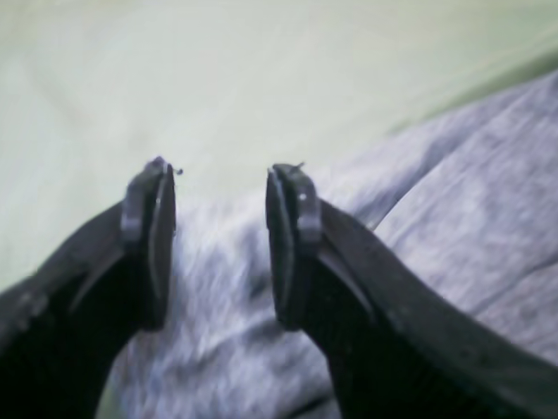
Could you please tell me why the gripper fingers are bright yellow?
They're actually dark, not bright yellow.

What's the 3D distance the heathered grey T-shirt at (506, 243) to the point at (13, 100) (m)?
0.306 m

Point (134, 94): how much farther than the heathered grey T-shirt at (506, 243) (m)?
0.052 m

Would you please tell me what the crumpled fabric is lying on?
The fabric is lying on a pale green surface.

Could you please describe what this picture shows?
Two dark gripper fingers are held over a crumpled, mottled grey fabric that lies on a pale green surface.

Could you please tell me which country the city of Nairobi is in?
Nairobi is in Kenya.

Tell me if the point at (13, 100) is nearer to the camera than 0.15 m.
No

